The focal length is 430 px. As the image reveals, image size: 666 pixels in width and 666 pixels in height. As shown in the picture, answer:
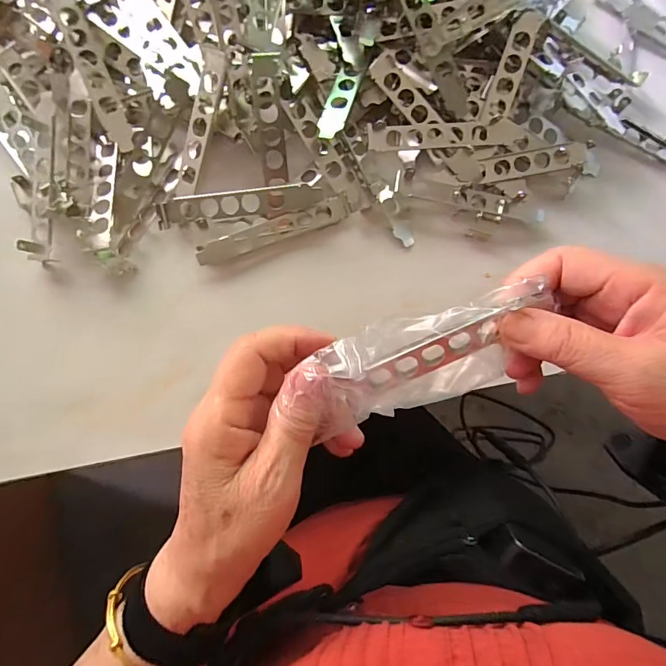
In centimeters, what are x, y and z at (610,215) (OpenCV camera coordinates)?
(22.9, -9.7, 34.8)

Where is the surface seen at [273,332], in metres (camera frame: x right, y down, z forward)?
(-0.031, 0.000, 0.224)

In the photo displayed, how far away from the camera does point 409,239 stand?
0.332 meters

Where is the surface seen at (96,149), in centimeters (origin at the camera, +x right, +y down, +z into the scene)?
(-18.2, -14.1, 32.6)

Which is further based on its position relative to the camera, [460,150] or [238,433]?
[460,150]

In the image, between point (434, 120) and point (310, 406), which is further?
point (434, 120)

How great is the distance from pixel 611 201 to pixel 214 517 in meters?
0.373

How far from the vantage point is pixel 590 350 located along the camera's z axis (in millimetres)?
199

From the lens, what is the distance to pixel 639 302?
202mm

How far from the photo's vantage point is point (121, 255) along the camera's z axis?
320 millimetres

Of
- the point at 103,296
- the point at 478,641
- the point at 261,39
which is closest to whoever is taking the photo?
the point at 478,641

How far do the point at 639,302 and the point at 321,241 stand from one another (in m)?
0.209

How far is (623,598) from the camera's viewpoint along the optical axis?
0.320 m

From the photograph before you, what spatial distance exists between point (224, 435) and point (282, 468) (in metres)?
0.032

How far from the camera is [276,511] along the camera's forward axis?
0.683ft

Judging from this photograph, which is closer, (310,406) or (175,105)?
(310,406)

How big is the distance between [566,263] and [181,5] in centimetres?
31.3

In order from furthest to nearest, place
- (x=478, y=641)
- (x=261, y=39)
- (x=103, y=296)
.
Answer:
(x=103, y=296) → (x=261, y=39) → (x=478, y=641)

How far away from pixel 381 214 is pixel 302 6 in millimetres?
163

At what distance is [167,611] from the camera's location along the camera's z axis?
22.2 centimetres

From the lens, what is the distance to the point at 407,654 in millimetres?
195

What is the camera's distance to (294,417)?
0.209 m

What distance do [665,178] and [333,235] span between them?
27.9 cm
